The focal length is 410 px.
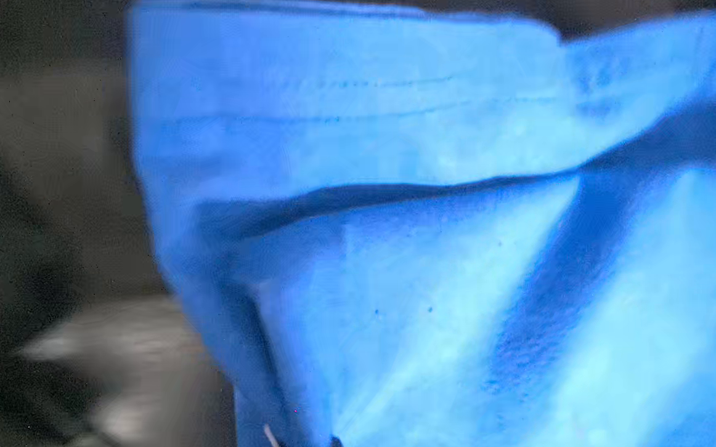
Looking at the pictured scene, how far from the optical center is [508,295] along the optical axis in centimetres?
11.7

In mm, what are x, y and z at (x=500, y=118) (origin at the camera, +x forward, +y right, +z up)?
(109, 35, 25)

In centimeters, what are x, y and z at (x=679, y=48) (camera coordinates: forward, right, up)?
(12.8, 8.8, 4.6)

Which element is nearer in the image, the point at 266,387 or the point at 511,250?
the point at 266,387

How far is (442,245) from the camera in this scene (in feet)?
0.349

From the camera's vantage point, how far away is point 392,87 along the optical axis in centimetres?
9.7

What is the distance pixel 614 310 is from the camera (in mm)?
124

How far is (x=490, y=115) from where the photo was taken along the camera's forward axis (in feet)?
0.355

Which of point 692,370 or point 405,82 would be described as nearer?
point 405,82

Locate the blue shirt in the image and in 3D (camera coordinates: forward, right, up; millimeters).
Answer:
(495,268), at (113, 34, -11)

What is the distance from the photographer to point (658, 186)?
0.122 m

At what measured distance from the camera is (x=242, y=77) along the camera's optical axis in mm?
87

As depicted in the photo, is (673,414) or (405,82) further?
(673,414)

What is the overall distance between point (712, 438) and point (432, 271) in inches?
4.17

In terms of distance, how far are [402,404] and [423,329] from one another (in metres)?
0.019

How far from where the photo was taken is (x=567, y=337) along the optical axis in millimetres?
118

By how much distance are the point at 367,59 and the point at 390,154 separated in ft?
0.069

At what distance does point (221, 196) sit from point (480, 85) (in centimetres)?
6.8
